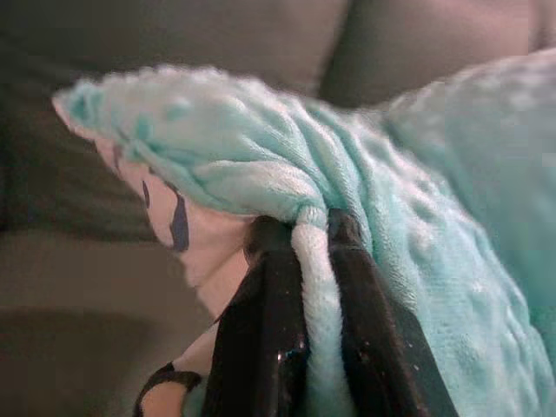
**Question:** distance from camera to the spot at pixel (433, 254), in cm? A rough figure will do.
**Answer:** roughly 10 centimeters

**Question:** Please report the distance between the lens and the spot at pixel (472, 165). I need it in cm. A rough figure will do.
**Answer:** roughly 15 centimeters

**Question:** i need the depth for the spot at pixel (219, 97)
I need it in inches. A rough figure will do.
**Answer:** roughly 5 inches

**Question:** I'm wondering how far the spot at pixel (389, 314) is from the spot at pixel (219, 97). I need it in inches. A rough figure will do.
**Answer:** roughly 3 inches

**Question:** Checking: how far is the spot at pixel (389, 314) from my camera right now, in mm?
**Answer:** roughly 62 millimeters

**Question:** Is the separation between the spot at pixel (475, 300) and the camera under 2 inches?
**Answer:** no

